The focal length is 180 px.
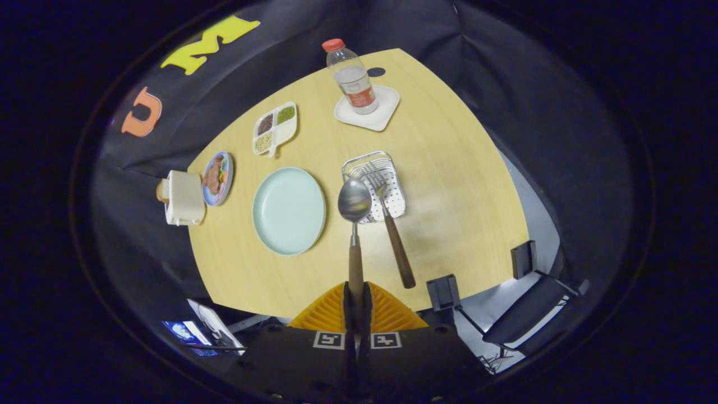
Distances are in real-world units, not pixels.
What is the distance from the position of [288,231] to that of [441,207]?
32.2 centimetres

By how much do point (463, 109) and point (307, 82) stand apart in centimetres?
47.4

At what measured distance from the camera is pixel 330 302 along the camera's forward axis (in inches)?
4.02

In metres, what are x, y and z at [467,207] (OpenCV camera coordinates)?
(0.186, 0.004, 0.289)

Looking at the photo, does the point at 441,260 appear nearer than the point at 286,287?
Yes

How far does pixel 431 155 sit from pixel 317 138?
256 mm

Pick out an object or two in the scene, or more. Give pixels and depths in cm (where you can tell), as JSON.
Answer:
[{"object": "square wire cutlery holder", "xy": [396, 200]}, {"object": "round pale-green plate", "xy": [288, 210], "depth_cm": 38.0}, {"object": "light wooden desk", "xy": [449, 168], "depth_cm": 30.4}]

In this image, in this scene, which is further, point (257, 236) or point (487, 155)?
point (257, 236)

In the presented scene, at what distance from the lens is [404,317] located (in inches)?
3.28

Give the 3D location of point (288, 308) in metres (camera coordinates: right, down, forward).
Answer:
(-0.197, 0.308, 0.365)

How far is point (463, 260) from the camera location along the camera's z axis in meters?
0.279

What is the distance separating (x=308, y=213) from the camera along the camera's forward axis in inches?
14.41

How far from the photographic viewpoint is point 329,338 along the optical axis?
5.8cm

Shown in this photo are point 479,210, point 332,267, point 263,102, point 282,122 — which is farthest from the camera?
point 263,102

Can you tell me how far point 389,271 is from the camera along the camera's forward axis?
0.314m

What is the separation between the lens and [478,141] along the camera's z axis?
0.291 meters

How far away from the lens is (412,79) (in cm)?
33.9
